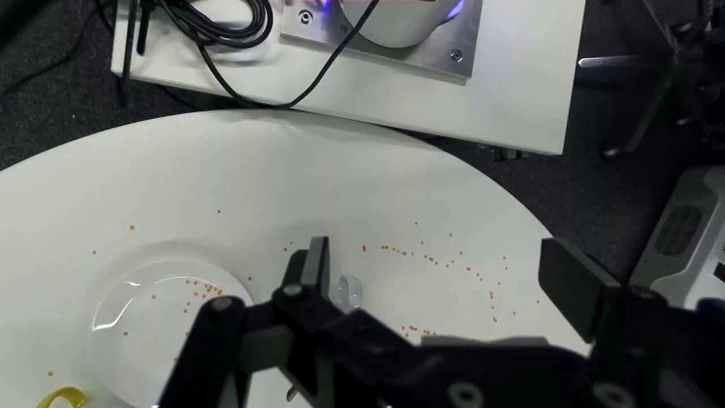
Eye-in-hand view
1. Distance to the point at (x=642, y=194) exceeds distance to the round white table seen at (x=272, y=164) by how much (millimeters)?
approximately 1088 millimetres
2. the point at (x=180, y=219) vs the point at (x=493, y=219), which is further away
the point at (x=493, y=219)
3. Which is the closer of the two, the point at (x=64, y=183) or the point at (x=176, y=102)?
the point at (x=64, y=183)
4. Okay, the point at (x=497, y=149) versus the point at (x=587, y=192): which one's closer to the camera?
the point at (x=497, y=149)
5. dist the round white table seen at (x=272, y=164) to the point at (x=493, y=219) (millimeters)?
approximately 336 millimetres
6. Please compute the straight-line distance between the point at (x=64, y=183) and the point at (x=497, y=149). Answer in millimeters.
approximately 582 millimetres
